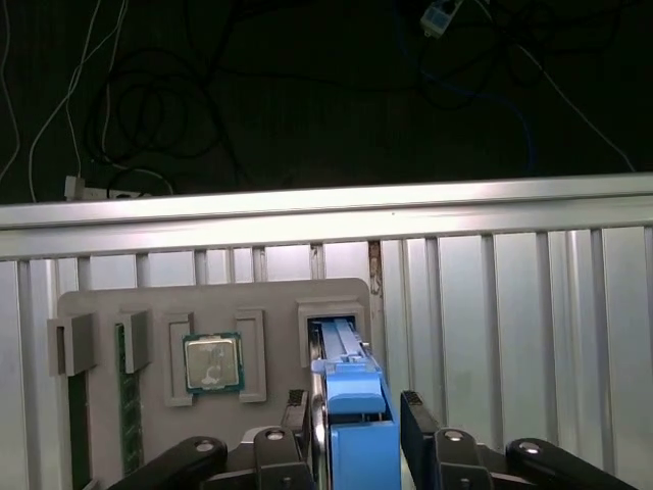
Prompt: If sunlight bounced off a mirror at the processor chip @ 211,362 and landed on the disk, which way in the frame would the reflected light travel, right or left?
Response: Right

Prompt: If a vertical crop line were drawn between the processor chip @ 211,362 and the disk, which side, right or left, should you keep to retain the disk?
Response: Right

